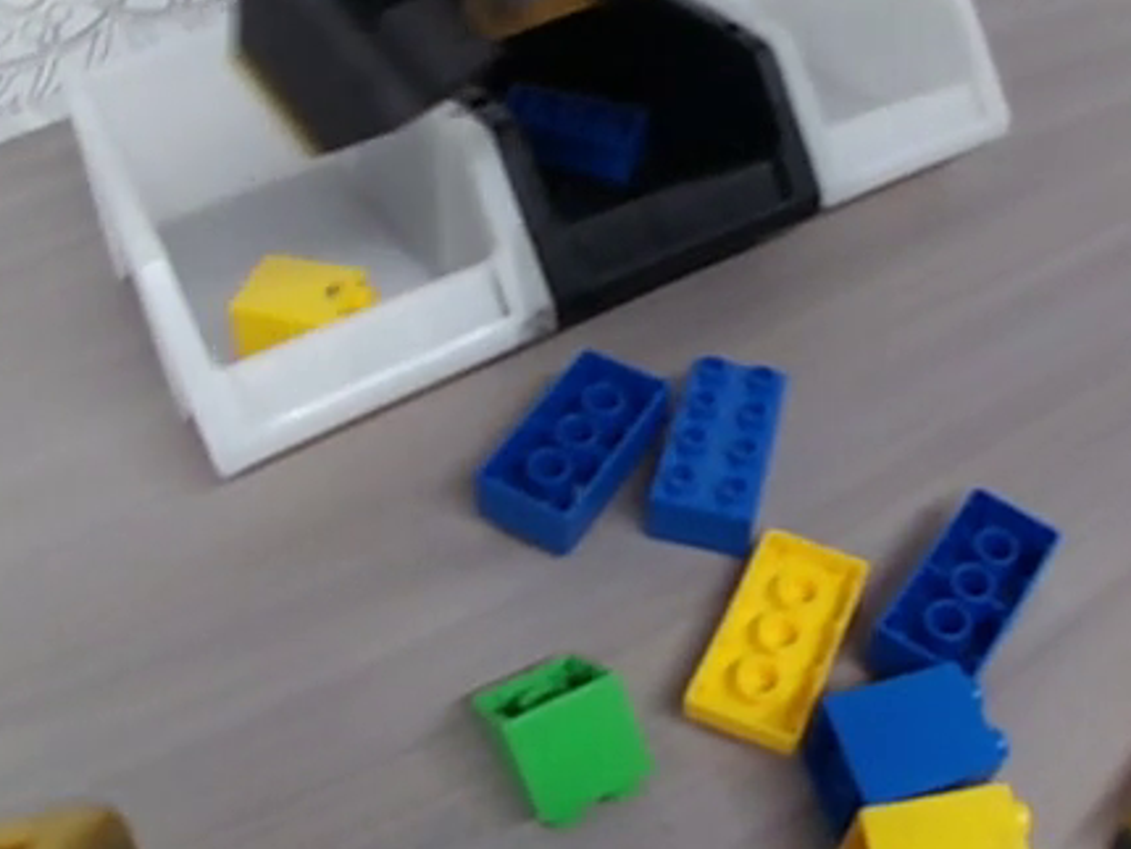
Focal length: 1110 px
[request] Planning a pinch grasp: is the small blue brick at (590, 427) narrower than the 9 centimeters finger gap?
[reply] Yep.
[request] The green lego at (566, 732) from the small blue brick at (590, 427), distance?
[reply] 10.9 centimeters.
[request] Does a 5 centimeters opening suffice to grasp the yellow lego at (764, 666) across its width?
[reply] Yep.
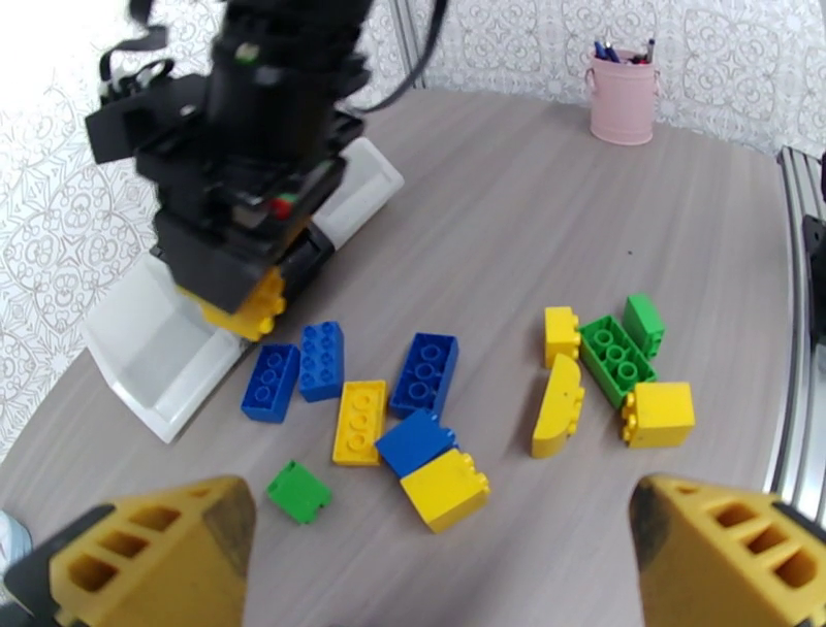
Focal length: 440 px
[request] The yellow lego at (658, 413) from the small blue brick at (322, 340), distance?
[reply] 25.3 centimeters.
